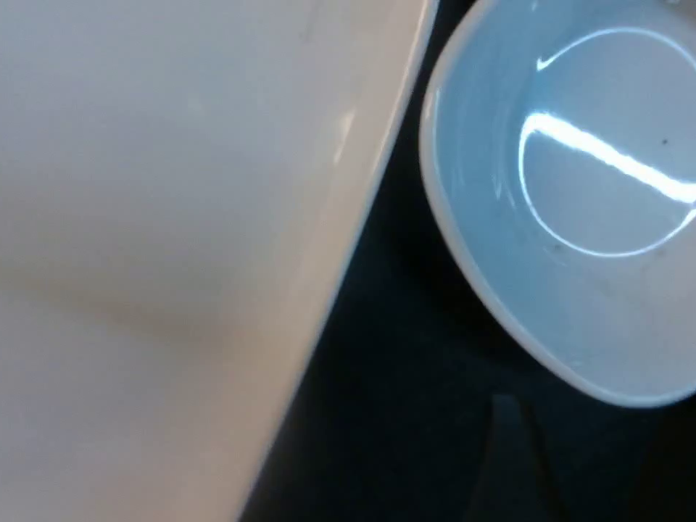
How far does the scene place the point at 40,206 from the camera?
172 millimetres

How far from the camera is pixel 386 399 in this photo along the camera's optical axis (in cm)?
19.7

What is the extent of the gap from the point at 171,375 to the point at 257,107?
7.6 centimetres

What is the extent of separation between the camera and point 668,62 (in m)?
0.191

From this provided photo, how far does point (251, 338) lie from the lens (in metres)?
0.184

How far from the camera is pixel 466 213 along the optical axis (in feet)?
0.586

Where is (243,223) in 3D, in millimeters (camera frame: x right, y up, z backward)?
(-28, 10, -179)

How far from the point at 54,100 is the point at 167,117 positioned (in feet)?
0.086

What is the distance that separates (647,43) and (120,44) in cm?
14.5

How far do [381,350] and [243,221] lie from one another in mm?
55

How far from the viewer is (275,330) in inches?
7.27

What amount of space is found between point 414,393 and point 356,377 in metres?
0.019

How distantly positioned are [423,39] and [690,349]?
0.401 feet

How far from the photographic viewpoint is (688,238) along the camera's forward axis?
0.200 m

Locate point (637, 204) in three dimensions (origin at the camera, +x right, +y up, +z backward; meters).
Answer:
(0.089, 0.017, -0.198)

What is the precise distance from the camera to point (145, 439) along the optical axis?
184mm

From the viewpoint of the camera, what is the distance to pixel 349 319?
189 mm

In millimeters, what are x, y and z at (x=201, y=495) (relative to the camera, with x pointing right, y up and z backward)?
(-41, -66, -187)
